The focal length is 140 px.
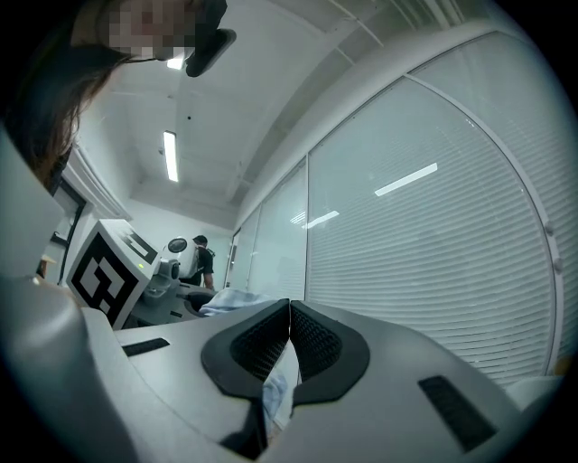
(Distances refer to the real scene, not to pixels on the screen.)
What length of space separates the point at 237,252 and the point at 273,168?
1.708m

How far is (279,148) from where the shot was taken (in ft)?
7.112

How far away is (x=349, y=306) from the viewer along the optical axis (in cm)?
52.0

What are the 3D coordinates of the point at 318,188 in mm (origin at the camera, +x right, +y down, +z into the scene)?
(211, -311, 960)

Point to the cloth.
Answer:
(275, 392)

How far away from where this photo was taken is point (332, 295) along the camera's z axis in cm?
61.1

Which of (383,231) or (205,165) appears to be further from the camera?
(205,165)

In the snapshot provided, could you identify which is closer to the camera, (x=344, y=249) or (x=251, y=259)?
(x=344, y=249)

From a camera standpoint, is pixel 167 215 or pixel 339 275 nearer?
pixel 339 275

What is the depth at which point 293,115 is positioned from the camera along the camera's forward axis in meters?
1.733

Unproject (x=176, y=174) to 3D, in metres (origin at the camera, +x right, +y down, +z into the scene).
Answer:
(-2.110, -1.064, 1.999)

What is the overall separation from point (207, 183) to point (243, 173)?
1148 millimetres

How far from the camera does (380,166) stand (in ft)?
1.861

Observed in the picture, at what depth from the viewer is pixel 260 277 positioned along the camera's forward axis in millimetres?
1351

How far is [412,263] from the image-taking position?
1.219 feet

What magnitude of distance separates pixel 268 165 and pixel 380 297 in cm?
254.9

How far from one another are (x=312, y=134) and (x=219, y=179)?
2578 mm

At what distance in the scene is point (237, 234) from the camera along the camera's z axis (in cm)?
323.6
